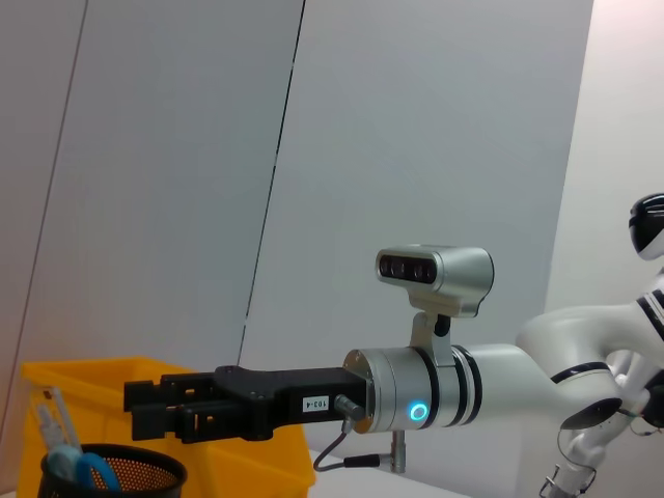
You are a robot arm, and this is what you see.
Question: What's the distance from my viewpoint to the holder seen at (100, 483)?
Options: 13.6 inches | 21.7 inches
Answer: 13.6 inches

Question: distance from camera to the surface at (278, 353)?
Options: 35.6 inches | 17.0 inches
Answer: 35.6 inches

Question: How far from the surface at (635, 28) is the holder seen at (100, 483)?
Options: 214.0 inches | 438.5 inches | 104.4 inches | 898.7 inches
Answer: 104.4 inches

